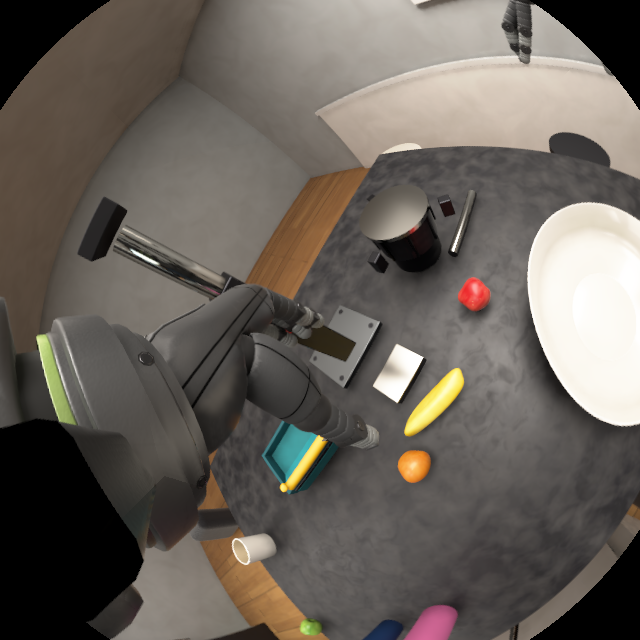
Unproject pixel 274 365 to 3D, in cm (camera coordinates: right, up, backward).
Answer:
(-1.5, -1.5, -7.6)

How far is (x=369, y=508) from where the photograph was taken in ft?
1.046

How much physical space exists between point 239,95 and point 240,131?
625mm

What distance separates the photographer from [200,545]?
188.9 centimetres

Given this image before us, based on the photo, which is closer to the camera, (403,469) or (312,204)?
(403,469)

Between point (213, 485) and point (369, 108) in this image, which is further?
point (213, 485)

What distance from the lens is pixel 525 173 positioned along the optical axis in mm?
306

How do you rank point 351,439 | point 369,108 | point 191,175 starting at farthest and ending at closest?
1. point 191,175
2. point 369,108
3. point 351,439

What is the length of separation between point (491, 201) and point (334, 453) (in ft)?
2.097

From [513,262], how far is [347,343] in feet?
1.124

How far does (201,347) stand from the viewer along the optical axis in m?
0.059

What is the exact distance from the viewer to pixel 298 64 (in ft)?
3.838

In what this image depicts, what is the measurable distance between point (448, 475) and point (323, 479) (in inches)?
10.04

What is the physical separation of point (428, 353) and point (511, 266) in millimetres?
229

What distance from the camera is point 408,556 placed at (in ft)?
0.744

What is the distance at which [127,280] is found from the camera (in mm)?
2218

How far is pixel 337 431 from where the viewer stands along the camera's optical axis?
9.4cm

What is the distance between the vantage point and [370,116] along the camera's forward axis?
1.550m

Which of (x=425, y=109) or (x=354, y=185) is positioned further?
(x=354, y=185)

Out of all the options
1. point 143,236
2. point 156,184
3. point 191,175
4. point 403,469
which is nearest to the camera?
point 143,236

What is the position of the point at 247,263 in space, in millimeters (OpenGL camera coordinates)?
(-1075, 838, -3236)

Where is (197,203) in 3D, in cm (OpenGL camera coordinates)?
(-161.6, 153.7, -247.6)

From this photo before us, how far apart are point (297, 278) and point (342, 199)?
109.4cm
